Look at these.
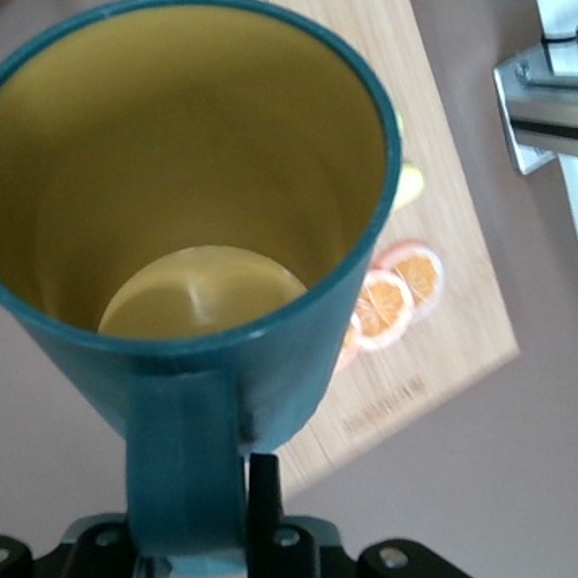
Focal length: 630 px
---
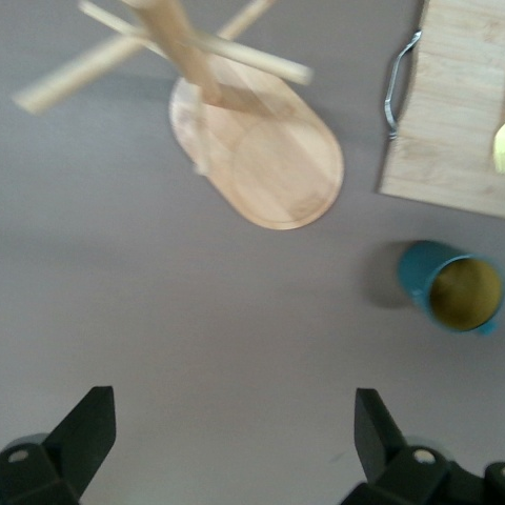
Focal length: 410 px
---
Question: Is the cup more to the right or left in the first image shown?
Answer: left

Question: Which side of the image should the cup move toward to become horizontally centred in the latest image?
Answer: left

